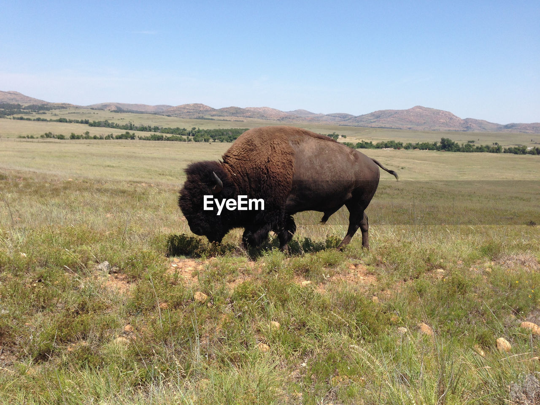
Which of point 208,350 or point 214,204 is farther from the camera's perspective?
point 214,204

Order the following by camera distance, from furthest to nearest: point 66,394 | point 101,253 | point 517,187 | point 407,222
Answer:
1. point 517,187
2. point 407,222
3. point 101,253
4. point 66,394

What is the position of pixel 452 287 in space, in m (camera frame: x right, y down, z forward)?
(2.71, 1.27, 4.97)

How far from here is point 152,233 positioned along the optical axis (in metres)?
7.04

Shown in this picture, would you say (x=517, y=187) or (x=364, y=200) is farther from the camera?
(x=517, y=187)

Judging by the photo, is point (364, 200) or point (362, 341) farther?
point (364, 200)

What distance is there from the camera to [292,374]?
10.4ft

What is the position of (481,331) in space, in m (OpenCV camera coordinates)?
(2.58, 1.57, 4.07)

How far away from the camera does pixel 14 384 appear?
9.06 ft

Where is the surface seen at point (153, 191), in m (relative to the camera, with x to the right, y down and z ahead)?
(-6.24, -0.60, 17.86)

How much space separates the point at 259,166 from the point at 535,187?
41967 millimetres

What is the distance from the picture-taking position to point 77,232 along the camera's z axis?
5.90m

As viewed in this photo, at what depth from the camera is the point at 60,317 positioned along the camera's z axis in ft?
11.7

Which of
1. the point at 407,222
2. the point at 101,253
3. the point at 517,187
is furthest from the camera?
the point at 517,187

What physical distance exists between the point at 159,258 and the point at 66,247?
4.97ft

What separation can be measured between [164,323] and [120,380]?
707mm

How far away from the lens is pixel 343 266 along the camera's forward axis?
19.0 feet

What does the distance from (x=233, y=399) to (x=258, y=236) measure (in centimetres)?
398

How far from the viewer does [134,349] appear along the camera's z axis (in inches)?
130

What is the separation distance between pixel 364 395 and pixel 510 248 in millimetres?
6137

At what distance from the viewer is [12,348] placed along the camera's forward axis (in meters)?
3.24

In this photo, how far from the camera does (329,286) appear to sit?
4.84 metres

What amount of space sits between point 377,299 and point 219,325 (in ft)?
7.46
